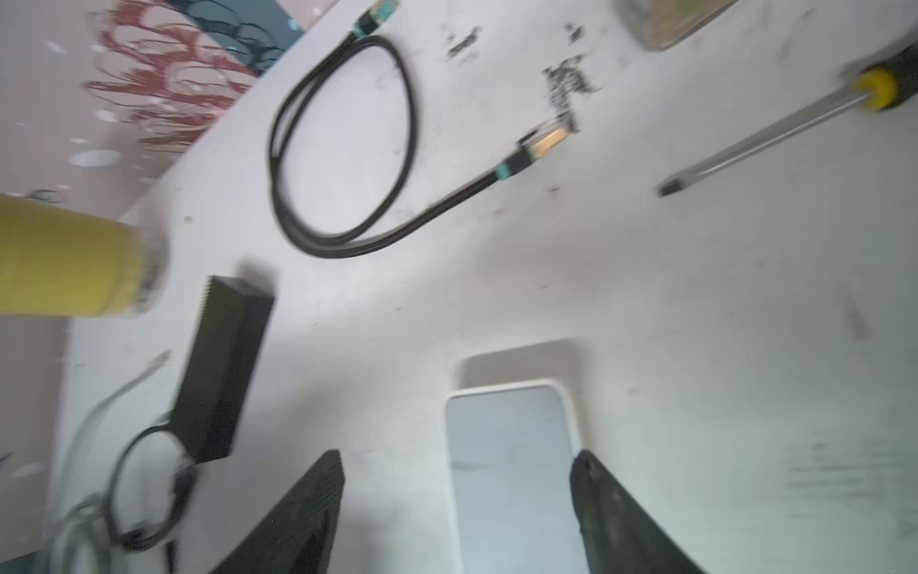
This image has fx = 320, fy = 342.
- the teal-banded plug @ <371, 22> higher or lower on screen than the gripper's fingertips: Higher
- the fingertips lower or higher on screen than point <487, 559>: Higher
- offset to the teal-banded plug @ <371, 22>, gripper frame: Left 7.1 cm; up 14.9 cm; forward 27.7 cm
